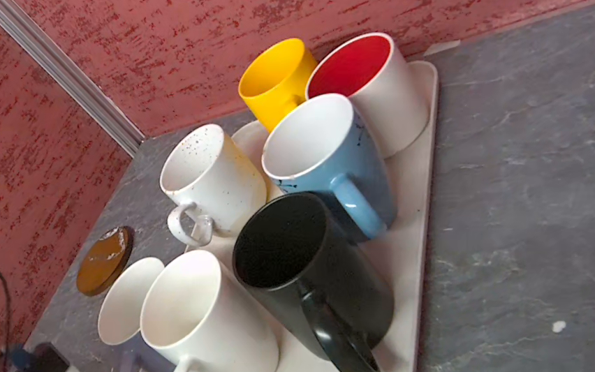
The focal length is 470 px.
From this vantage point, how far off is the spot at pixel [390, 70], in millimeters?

435

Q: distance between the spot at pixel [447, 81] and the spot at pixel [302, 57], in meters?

0.139

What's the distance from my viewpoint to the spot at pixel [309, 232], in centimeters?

39.1

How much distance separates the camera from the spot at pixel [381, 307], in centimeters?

36.4

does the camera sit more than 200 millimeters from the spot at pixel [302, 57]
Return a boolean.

True

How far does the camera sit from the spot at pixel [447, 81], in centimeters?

51.5

